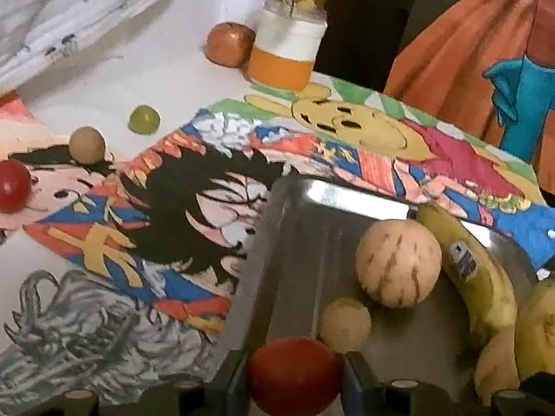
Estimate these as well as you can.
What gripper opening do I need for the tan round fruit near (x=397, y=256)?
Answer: Approximately 0.050 metres.
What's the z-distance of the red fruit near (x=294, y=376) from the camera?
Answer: About 0.139 metres from the camera.
